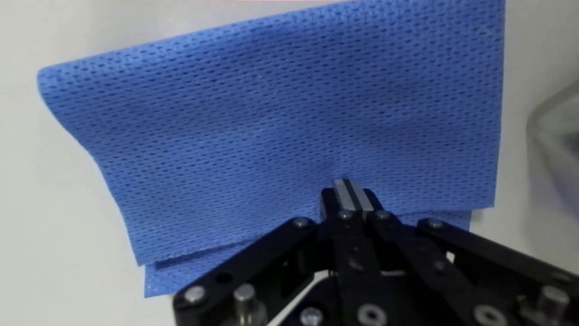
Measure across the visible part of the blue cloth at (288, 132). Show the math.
True size ≈ 18.9 cm
Edge pixels: (103, 175), (501, 84)
Size in the image = √((501 − 103)² + (175 − 84)²) = 408 px
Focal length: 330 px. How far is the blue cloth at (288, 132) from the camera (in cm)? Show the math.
Distance = focal length × true size ÷ size in the image = 330 × 18.9 ÷ 408 = 15.3 cm
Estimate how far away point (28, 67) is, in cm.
15.2
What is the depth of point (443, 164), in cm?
16.7
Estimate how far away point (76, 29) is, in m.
0.147
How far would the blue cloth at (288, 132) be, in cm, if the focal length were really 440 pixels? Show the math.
Distance = focal length × true size ÷ size in the image = 440 × 18.9 ÷ 408 = 20.4 cm
